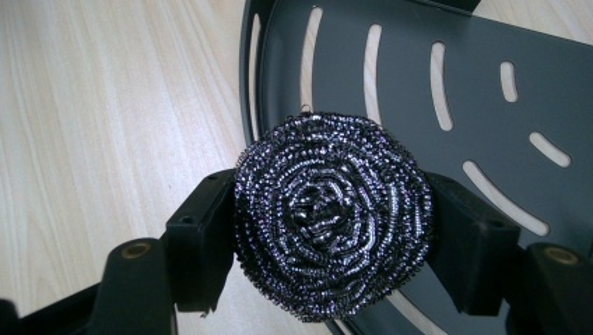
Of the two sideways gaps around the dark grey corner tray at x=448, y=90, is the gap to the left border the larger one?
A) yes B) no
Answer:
A)
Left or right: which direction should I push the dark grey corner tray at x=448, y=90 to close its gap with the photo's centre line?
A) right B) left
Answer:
B)
